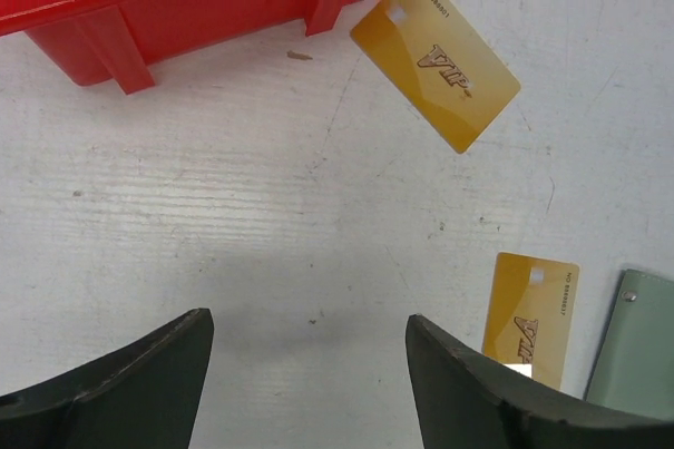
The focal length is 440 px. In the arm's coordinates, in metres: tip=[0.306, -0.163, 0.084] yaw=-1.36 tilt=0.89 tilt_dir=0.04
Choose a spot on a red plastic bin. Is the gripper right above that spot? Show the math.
Red plastic bin: pixel (99, 41)
Spot straight below the gripper: (283, 304)
Error right in the image ≈ -0.070 m
Error up in the image ≈ 0.095 m
Image right, in the arm's axes = (cos(yaw), sin(yaw)) = (cos(-1.36), sin(-1.36)) = (0.209, -0.978)
Image up, in the arm's axes = (-sin(yaw), cos(yaw)) = (0.978, 0.209)
Move = error right × image right + error up × image up = -0.070 × (0.209, -0.978) + 0.095 × (0.978, 0.209) = (0.078, 0.088) m
Target = tip + move = (0.306, -0.163) + (0.078, 0.088) = (0.384, -0.075) m
Distance to move = √(0.078² + 0.088²) = 0.118 m
Lined up (within 0.02 m)? 0.118 ≥ 0.02, so no
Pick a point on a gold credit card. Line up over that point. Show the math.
Gold credit card: pixel (419, 41)
Spot straight below the gripper: (283, 304)
Error right in the image ≈ 0.068 m
Error up in the image ≈ 0.137 m
Image right, in the arm's axes = (cos(yaw), sin(yaw)) = (cos(-1.36), sin(-1.36)) = (0.209, -0.978)
Image up, in the arm's axes = (-sin(yaw), cos(yaw)) = (0.978, 0.209)
Move = error right × image right + error up × image up = 0.068 × (0.209, -0.978) + 0.137 × (0.978, 0.209) = (0.148, -0.038) m
Target = tip + move = (0.306, -0.163) + (0.148, -0.038) = (0.454, -0.201) m
Distance to move = √(0.148² + (-0.038)²) = 0.153 m
Already lined up (within 0.02 m)? 0.153 ≥ 0.02, so no
